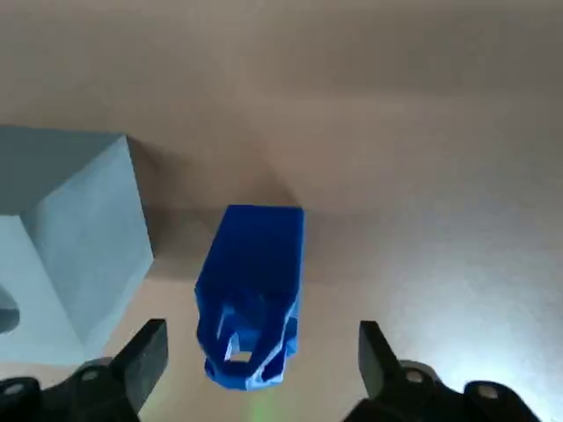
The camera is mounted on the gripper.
If a cursor moved straight across the picture from right to left, would it pass the blue toy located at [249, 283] before the grey cube-shaped block located at [76, 254]?
Yes
Would moving the grey cube-shaped block located at [76, 254] a bit to the left, as the camera sees it, bring it sideways closer to the blue toy?
No
